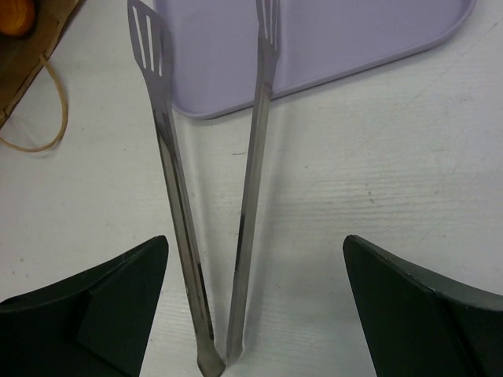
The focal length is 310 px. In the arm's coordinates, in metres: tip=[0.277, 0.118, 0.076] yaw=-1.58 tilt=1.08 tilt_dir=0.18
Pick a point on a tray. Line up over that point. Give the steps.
Tray: at (335, 39)
Spot straight below the gripper: (287, 235)
Offset right in the image ≈ 0.039 m
Offset up in the image ≈ 0.136 m
Image right, in the arm's axes = (cos(yaw), sin(yaw)) = (cos(-1.58), sin(-1.58)) = (-0.009, -1.000)
Image up, in the arm's axes = (-sin(yaw), cos(yaw)) = (1.000, -0.009)
Move = offset right × image right + offset up × image up = 0.039 × (-0.009, -1.000) + 0.136 × (1.000, -0.009) = (0.136, -0.040) m
Target = tip + move = (0.277, 0.118) + (0.136, -0.040) = (0.413, 0.078) m
Distance to move = √(0.136² + (-0.040)²) = 0.142 m
Lined up before the move (within 0.02 m)? 0.142 ≥ 0.02, so no
